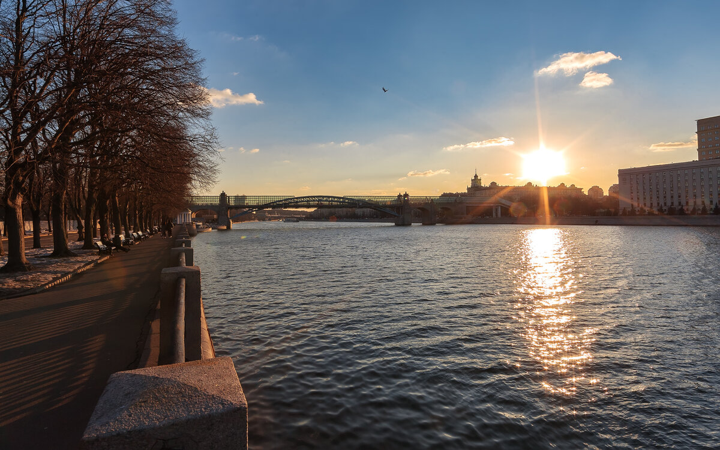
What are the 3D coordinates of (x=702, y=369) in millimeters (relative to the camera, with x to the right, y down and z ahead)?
(5650, 2382, 6902)

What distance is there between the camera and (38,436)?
3.61 m

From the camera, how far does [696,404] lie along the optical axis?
18.8 feet

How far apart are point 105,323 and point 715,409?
933 centimetres

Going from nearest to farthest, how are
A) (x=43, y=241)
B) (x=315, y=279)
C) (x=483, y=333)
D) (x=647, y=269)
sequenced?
(x=483, y=333), (x=315, y=279), (x=647, y=269), (x=43, y=241)

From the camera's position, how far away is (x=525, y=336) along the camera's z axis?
8.70 metres

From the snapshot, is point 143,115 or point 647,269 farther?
point 647,269

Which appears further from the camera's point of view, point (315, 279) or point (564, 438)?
point (315, 279)

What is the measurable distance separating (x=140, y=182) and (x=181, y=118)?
450 centimetres

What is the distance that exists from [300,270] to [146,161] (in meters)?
8.23

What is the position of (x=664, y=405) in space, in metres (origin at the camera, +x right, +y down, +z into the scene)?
(4.17, 2.47, 5.72)

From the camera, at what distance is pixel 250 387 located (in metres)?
5.96

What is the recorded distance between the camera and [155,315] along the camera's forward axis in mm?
7539

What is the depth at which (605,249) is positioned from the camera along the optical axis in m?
30.5

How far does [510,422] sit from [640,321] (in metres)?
6.76

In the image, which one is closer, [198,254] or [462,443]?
[462,443]

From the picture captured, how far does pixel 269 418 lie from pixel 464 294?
9340 millimetres

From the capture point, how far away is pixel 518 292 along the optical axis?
14.0 metres

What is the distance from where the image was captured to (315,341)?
820cm

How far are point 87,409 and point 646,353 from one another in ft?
28.6

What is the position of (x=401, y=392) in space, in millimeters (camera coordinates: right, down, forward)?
(599, 2399, 6004)

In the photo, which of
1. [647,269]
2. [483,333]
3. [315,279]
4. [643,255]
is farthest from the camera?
[643,255]

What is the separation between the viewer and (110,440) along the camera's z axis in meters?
1.67
